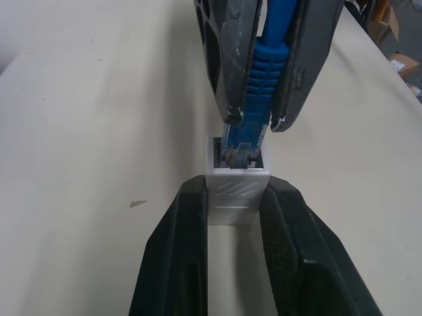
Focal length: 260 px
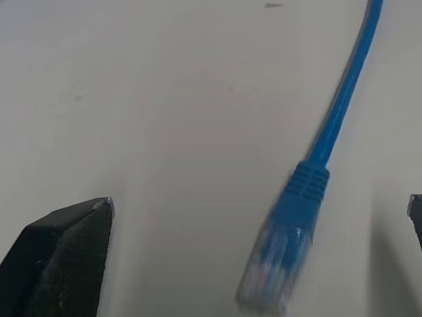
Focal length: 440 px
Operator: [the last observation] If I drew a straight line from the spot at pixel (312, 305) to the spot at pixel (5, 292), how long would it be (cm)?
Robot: Approx. 6.5 centimeters.
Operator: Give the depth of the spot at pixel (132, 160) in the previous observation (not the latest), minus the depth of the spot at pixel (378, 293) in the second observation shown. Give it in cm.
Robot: 2.6 centimeters.
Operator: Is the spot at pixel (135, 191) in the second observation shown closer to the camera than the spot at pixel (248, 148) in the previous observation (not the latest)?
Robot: No.
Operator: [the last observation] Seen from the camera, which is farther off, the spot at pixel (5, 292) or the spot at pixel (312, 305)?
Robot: The spot at pixel (312, 305).
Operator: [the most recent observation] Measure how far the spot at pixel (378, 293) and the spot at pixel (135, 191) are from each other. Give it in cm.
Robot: Approx. 6.5 centimeters.
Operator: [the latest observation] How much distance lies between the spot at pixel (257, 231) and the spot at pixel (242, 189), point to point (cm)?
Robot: Approx. 1.2 centimeters.
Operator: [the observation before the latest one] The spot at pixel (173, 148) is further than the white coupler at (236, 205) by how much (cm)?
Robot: Approx. 3.9 centimeters.
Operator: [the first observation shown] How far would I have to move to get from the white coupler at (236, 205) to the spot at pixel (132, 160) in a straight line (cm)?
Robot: Approx. 5.9 centimeters.
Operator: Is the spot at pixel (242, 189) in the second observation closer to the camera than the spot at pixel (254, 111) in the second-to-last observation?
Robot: No.
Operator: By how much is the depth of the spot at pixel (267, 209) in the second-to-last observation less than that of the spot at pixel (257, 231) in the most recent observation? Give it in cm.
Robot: 2.6 centimeters.
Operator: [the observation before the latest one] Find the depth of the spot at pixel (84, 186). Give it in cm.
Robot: Approx. 11.5 centimeters.
